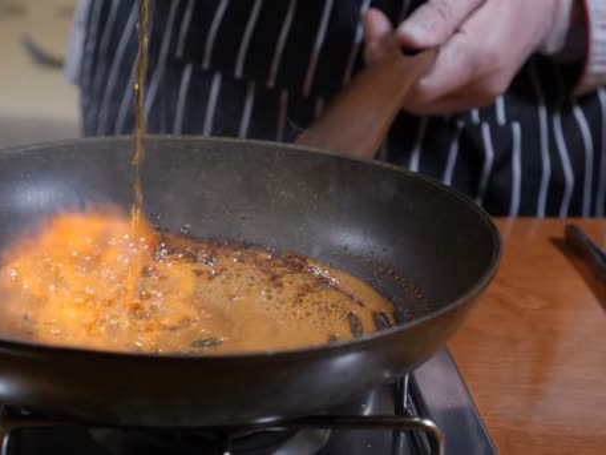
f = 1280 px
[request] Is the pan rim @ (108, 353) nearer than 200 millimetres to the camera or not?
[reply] No
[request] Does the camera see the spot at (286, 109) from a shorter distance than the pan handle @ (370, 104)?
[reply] No
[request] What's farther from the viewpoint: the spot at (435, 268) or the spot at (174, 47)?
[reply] The spot at (174, 47)
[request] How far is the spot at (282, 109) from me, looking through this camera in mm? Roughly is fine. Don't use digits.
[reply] Eight hundred forty-five millimetres
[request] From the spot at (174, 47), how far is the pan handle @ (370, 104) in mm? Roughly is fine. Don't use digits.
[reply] Two hundred five millimetres
